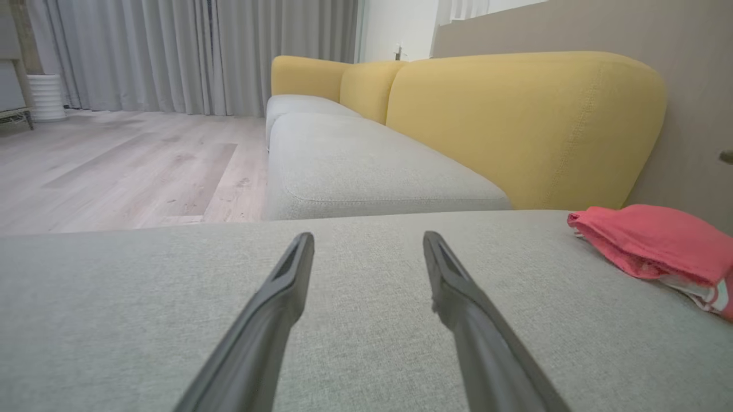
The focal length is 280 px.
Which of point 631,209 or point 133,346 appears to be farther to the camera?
point 631,209

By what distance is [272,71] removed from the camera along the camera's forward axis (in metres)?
2.413

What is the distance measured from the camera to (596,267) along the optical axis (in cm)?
30.6

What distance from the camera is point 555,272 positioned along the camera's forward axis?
0.930 feet

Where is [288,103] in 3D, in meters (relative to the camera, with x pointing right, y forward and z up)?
(-0.476, 1.708, 0.704)

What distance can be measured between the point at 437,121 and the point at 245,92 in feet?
9.266

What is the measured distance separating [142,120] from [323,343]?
10.490ft

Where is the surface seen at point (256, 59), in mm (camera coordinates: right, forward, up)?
(-1202, 3005, 1732)

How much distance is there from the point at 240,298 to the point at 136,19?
3748mm

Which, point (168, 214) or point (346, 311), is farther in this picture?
point (168, 214)

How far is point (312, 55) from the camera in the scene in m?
3.135

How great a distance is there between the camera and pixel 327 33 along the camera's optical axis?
3092mm

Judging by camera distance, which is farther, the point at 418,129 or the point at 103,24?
the point at 103,24

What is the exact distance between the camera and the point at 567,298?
0.245 metres

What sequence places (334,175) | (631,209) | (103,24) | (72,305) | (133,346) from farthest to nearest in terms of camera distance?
(103,24) → (334,175) → (631,209) → (72,305) → (133,346)

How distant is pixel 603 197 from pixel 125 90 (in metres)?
3.932

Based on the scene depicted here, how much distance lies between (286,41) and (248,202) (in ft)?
8.557

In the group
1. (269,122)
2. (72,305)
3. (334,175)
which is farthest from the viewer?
(269,122)

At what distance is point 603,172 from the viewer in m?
0.627

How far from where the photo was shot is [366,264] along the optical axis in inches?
10.35

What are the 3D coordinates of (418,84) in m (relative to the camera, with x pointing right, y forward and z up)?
(0.225, 1.194, 0.576)

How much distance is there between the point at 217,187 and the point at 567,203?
137.1 centimetres

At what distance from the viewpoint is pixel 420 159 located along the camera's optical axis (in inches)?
29.13
